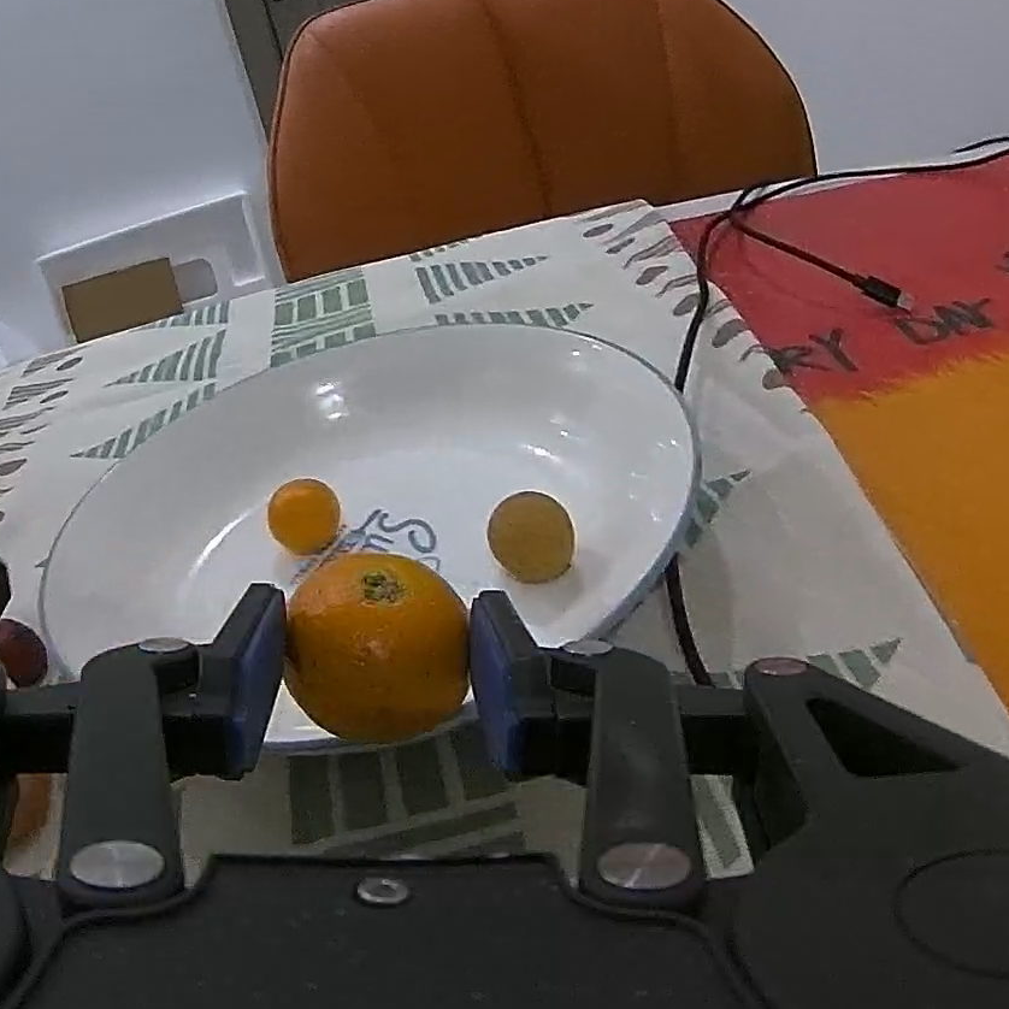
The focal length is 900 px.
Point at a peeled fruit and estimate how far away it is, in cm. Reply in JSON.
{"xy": [527, 533], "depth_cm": 25.1}
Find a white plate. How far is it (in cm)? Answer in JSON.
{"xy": [428, 425], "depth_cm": 33.5}
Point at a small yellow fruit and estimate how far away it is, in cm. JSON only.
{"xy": [307, 518], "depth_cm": 29.1}
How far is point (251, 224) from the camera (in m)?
1.745
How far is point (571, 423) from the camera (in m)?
0.300
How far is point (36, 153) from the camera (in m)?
1.682
